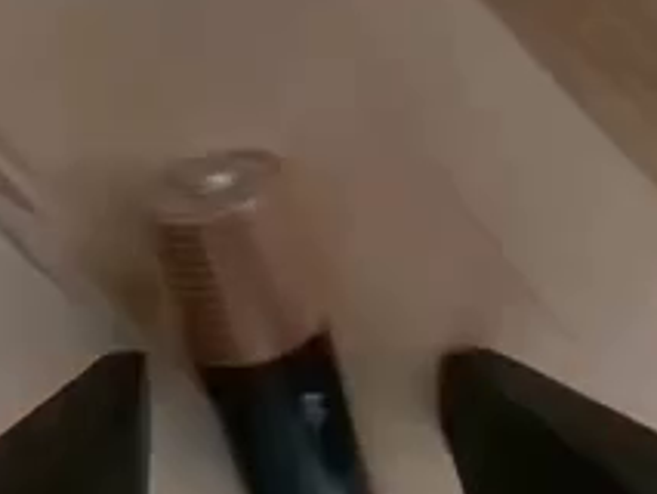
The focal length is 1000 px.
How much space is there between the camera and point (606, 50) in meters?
0.095

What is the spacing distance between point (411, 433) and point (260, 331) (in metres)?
0.026

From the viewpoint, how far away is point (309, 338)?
105 millimetres

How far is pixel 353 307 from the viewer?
4.28 inches

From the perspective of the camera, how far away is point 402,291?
108 millimetres

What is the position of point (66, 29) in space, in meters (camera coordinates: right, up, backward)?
(-0.025, 0.021, -0.093)

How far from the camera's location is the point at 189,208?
99mm

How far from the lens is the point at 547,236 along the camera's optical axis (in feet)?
0.342

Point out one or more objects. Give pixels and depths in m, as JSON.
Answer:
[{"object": "battery", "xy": [266, 415], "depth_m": 0.106}]

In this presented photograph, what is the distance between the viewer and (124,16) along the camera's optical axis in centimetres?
9.3

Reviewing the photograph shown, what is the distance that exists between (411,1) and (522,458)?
42mm

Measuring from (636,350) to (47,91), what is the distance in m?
0.068

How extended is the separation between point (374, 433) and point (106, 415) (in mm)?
40

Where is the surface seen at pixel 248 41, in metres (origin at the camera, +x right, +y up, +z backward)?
(-0.008, 0.019, -0.094)

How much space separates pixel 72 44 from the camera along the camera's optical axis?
0.094 m
